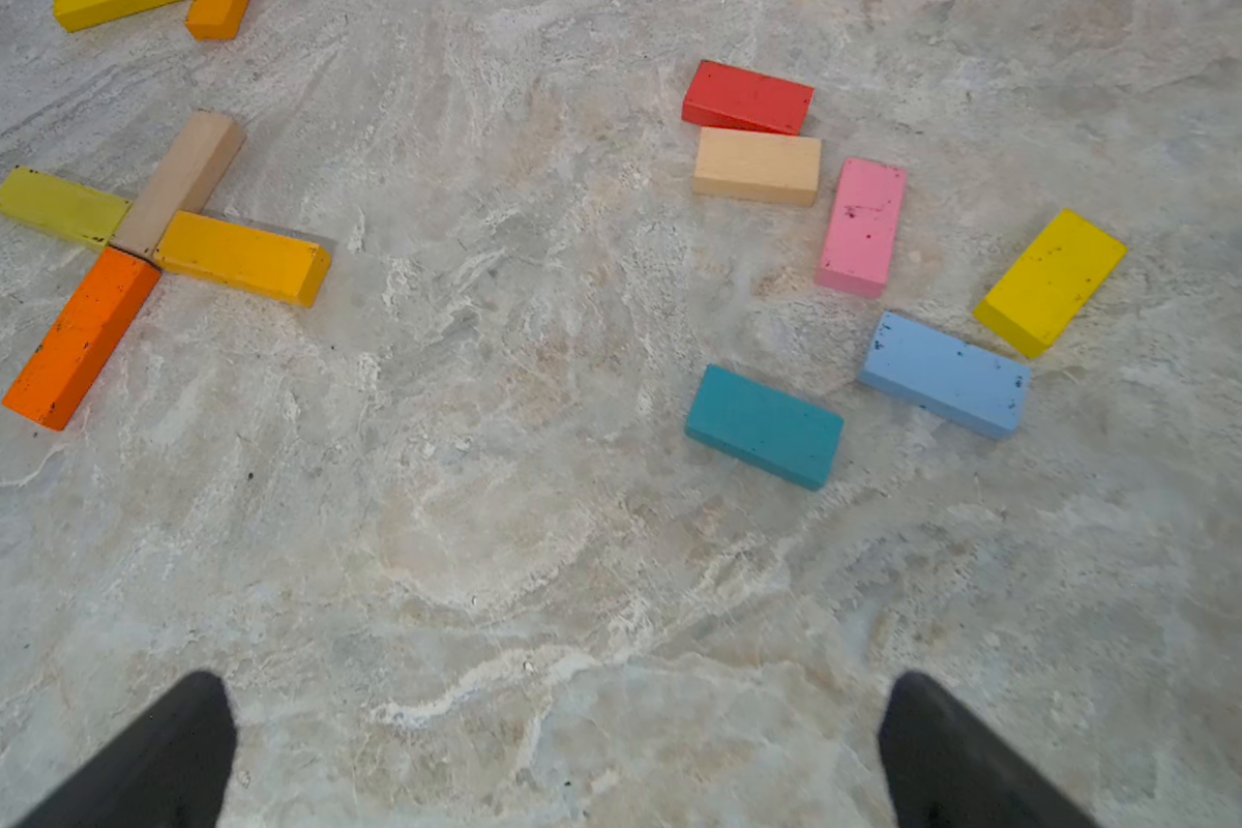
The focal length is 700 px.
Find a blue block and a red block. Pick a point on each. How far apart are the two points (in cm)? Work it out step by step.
Blue block: pixel (747, 420), depth: about 29.8 cm
Red block: pixel (734, 96), depth: about 36.5 cm
Difference in the image plane: about 15.0 cm
Depth difference = 36.5 - 29.8 = 6.7 cm
Distance = sqrt(difference in the image plane^2 + depth difference^2) = sqrt(15.0^2 + 6.7^2) = 16.4 cm
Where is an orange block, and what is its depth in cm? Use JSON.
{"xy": [71, 355], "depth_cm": 34.9}
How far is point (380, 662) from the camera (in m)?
0.289
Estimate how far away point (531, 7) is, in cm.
42.6
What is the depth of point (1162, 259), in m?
0.317
